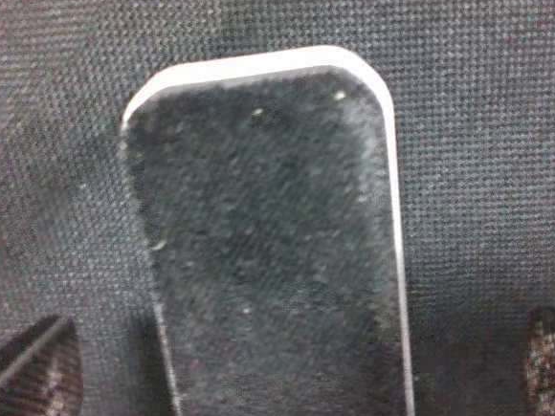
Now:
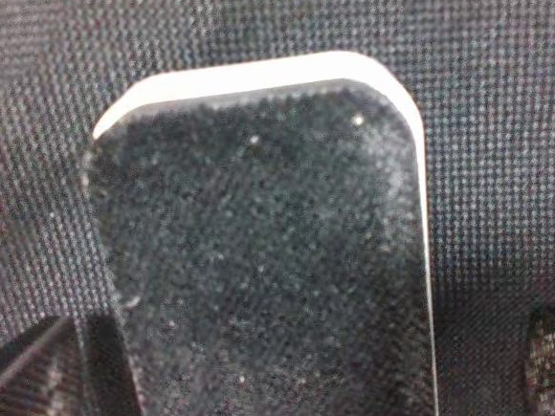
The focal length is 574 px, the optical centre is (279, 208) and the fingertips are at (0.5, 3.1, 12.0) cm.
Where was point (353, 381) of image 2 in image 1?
[336, 310]
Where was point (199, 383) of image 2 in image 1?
[211, 313]
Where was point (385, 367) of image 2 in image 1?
[362, 299]
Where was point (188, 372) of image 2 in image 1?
[202, 305]
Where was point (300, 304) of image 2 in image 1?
[294, 246]
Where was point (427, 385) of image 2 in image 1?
[396, 314]
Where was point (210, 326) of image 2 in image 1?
[220, 266]
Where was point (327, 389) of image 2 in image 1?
[316, 318]
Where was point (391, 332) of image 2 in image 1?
[367, 269]
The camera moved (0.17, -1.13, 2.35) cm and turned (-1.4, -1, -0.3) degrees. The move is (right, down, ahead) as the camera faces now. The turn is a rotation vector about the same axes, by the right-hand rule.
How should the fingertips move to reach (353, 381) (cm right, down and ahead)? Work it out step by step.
In image 1: (336, 310)
Lens distortion: small
Corrected for the turn = (336, 310) rotated by (1.4, 1, 0.3) degrees = (345, 296)
Disparity in y = 296 - 381 = -85 px
Pixels from centre = 296 - 208 = 88 px
Depth = (focal length × move down - pixels from centre × move ahead) / disparity = (574 × (-1.13) - 88 × 2.35) / (-85) = (-648.62 - 206.8) / (-85) = -855.42 / (-85) = 10.1 cm
Right of the camera = (x - centre x) × depth / focal length = (353 - 279) × 10.1 / 574 = 1.3 cm
Down from the camera = (y - centre y) × depth / focal length = (381 - 208) × 10.1 / 574 = 3.0 cm
Offset = (right, down, depth) - fingertips = (1.3, 3.0, 10.1) - (0.5, 3.1, 12.0) = (0.8, -0.1, -1.9) cm
Between the fingers? yes
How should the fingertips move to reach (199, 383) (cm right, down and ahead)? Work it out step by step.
In image 1: (211, 313)
Lens distortion: small
Corrected for the turn = (211, 313) rotated by (1.4, 1, 0.3) degrees = (221, 298)
Disparity in y = 298 - 383 = -85 px
Pixels from centre = 298 - 208 = 90 px
Depth = (focal length × move down - pixels from centre × move ahead) / disparity = (574 × (-1.13) - 90 × 2.35) / (-85) = (-648.62 - 211.5) / (-85) = -860.12 / (-85) = 10.1 cm
Right of the camera = (x - centre x) × depth / focal length = (199 - 279) × 10.1 / 574 = -1.4 cm
Down from the camera = (y - centre y) × depth / focal length = (383 - 208) × 10.1 / 574 = 3.1 cm
Offset = (right, down, depth) - fingertips = (-1.4, 3.1, 10.1) - (0.5, 3.1, 12.0) = (-1.9, 0.0, -1.9) cm
Between the fingers? yes
